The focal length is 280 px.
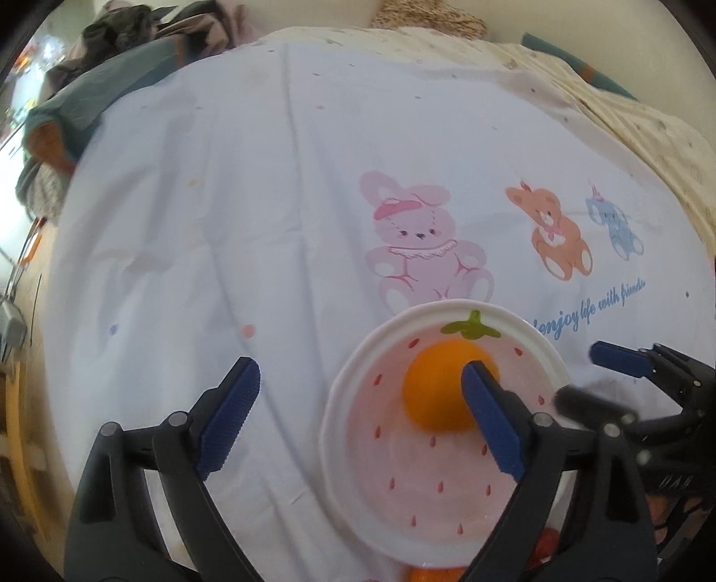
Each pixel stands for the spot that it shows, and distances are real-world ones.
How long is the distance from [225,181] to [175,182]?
64 mm

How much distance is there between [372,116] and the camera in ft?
1.05

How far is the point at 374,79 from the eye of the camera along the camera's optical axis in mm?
392

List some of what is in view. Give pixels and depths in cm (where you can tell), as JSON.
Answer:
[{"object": "white tablecloth", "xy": [223, 201], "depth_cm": 23.4}, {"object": "cushion", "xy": [111, 80]}, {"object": "cream cloth", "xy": [626, 116]}]

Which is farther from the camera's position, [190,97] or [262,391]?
[190,97]

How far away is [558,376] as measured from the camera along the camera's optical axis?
6.79 inches

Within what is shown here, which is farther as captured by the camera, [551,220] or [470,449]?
[551,220]

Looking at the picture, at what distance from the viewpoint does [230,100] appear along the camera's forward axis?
0.31m

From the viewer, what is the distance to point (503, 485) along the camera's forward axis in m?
0.15

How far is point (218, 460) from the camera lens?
6.5cm

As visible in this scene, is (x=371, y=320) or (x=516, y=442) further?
(x=371, y=320)

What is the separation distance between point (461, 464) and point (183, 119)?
0.49 metres

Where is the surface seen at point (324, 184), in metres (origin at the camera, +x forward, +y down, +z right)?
(0.254, -0.099, -0.034)

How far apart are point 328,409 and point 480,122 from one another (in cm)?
44.0

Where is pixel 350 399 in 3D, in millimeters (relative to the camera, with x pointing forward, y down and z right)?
(164, 71, -5)

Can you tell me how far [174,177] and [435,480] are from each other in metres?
0.37

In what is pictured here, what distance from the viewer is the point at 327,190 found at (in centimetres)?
25.1

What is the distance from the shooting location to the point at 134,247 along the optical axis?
192 millimetres
